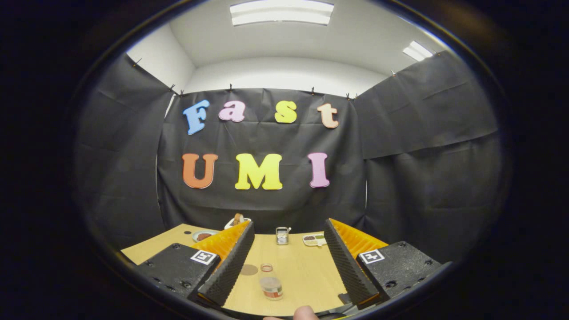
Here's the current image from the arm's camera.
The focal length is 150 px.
the small divided dish at [314, 240] camera distance (millimetres) ... 757
the coaster at [249, 269]-to-cup at [282, 235] depth gap (millimetres) ... 305
distance camera to the point at [249, 66] (millimetres) ... 1421
the point at [374, 182] camera depth (millimetres) ... 1020
closest between the point at [320, 102] and the point at [396, 212] ... point at [396, 212]
nearer item, the point at [190, 149] vs the point at [404, 130] ... point at [404, 130]
